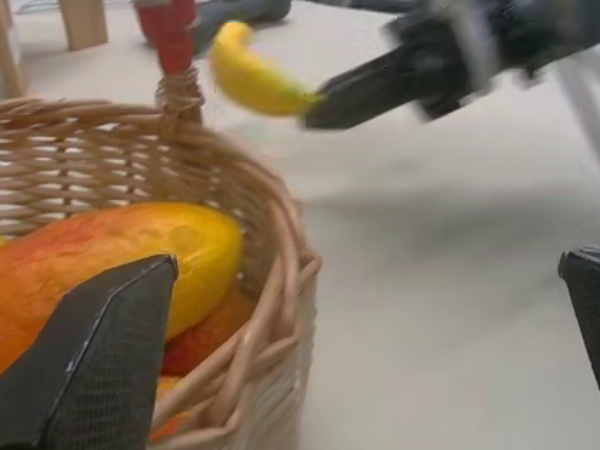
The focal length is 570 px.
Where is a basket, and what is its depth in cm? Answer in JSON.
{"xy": [9, 167], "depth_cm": 24.7}
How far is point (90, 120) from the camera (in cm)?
24.2
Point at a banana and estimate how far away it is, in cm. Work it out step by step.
Pixel: (287, 99)
Edge pixels: (216, 39), (291, 115)
Span in pixels = √((291 − 216)² + (115 − 39)²) = 107 px
Physical span ≈ 6.8 cm
Depth = focal length × physical span ÷ span in pixels = 570 × 6.8 ÷ 107 = 36.2 cm
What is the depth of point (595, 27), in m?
0.299
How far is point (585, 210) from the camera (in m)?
0.396
